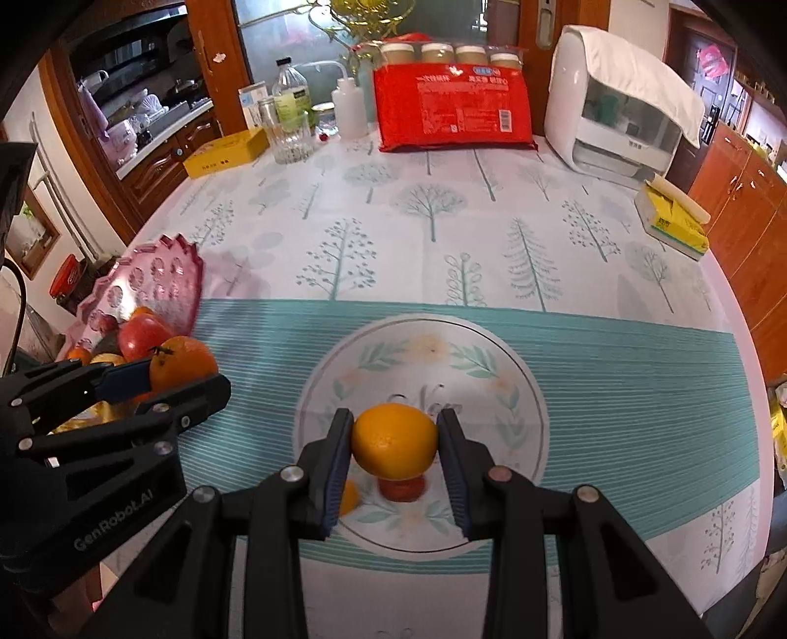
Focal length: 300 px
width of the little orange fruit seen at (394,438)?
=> about 3.2 cm
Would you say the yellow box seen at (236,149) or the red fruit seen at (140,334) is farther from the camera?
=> the yellow box
